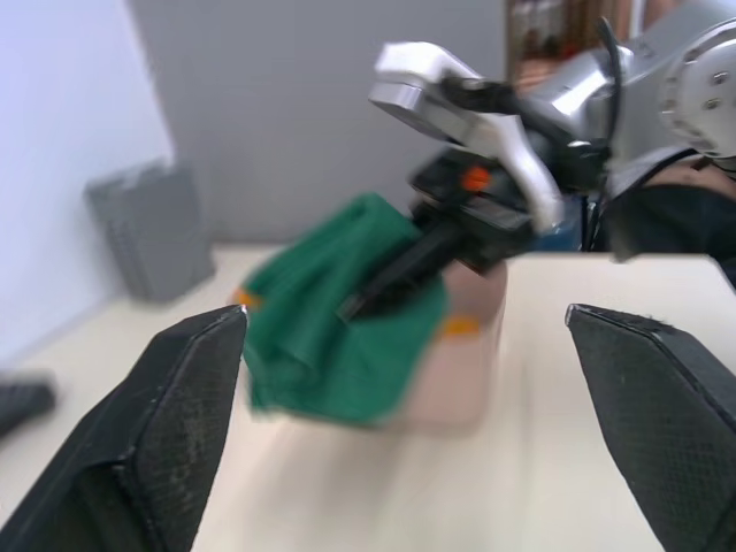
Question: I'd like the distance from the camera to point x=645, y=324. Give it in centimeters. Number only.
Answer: 8.0

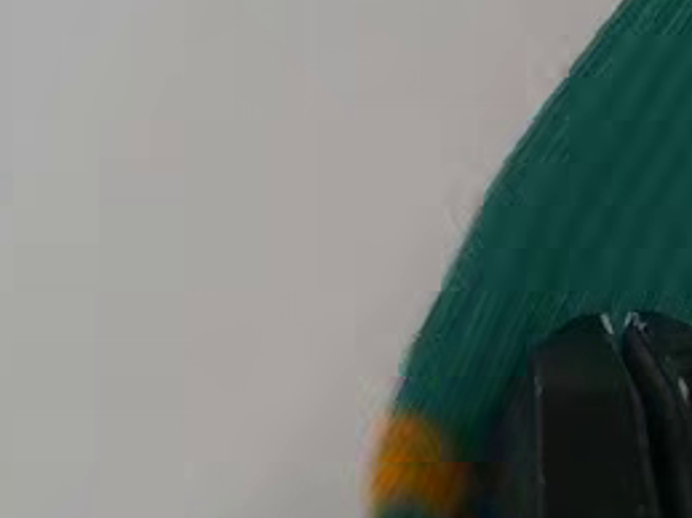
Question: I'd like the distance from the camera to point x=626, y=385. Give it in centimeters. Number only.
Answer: 7.5

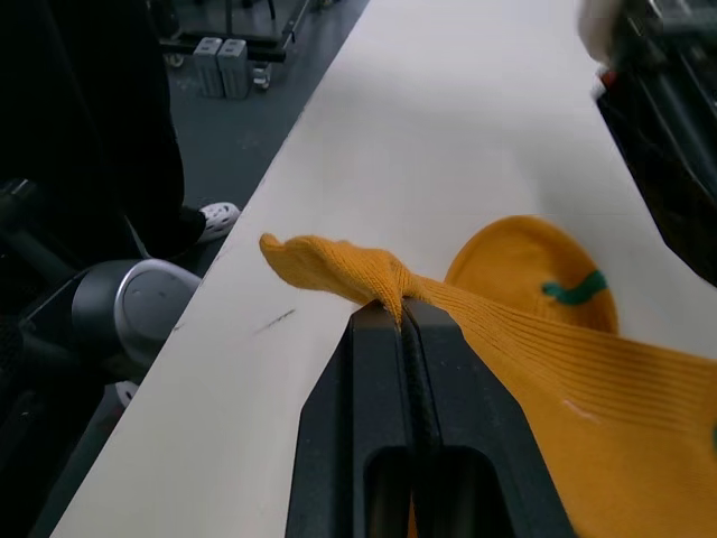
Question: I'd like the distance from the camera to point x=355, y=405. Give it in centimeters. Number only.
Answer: 6.1

